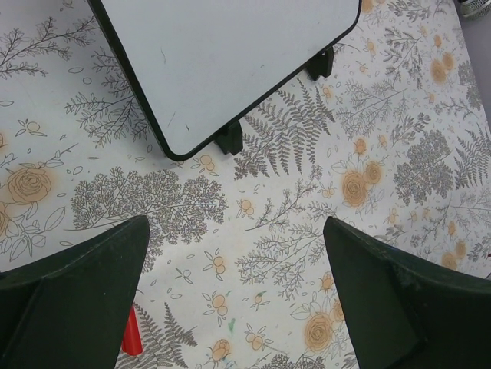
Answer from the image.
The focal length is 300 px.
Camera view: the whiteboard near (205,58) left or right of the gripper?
left
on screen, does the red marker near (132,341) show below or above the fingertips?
below
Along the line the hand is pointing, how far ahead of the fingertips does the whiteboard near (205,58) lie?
136 mm
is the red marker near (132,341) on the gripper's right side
no
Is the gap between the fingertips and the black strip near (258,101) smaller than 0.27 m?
yes
